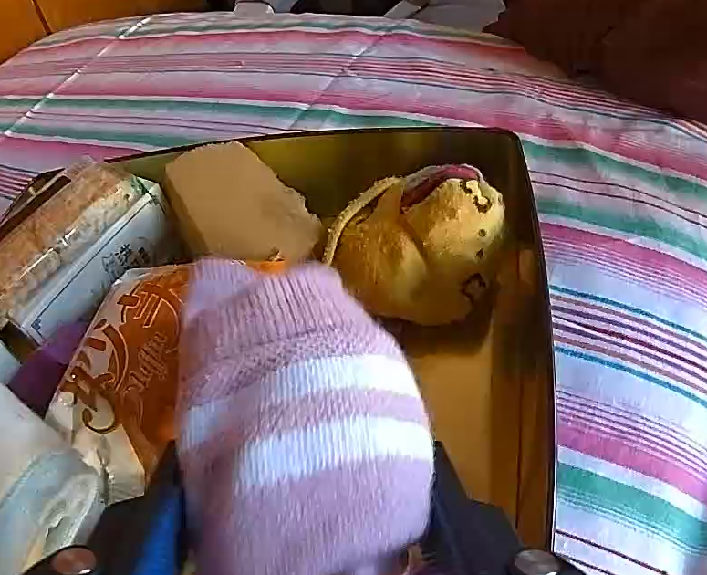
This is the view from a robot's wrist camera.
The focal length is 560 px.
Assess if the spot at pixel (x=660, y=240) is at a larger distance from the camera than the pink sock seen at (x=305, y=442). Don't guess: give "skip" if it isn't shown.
yes
